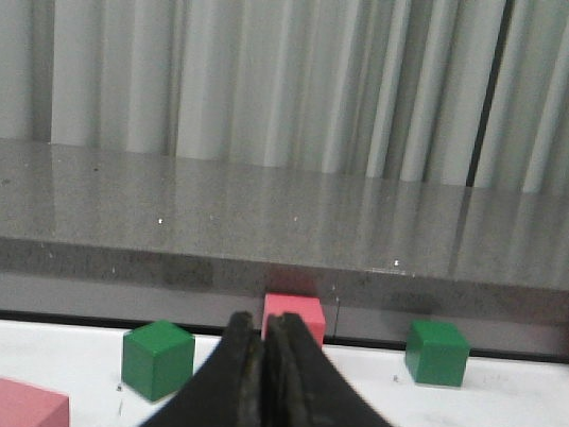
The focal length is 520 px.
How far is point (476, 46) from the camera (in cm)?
111.9
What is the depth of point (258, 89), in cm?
115.8
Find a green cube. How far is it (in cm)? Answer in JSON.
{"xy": [158, 349], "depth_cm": 46.1}
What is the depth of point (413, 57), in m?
1.154
